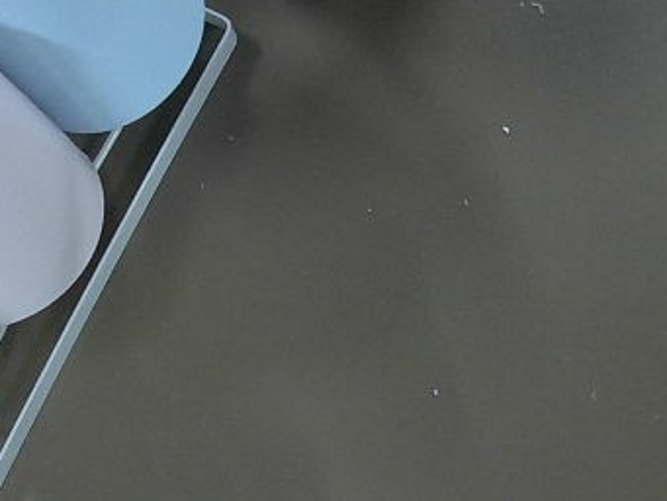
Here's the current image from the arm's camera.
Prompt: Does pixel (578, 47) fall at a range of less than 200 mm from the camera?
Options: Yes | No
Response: No

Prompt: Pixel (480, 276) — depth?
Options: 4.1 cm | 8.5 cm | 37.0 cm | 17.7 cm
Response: 37.0 cm

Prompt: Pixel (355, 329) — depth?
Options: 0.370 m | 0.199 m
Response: 0.370 m

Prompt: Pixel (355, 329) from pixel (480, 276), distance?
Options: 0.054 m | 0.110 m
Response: 0.054 m

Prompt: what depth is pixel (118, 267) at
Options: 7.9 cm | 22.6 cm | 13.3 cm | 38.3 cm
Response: 38.3 cm

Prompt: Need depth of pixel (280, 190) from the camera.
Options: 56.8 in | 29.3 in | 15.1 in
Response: 15.1 in

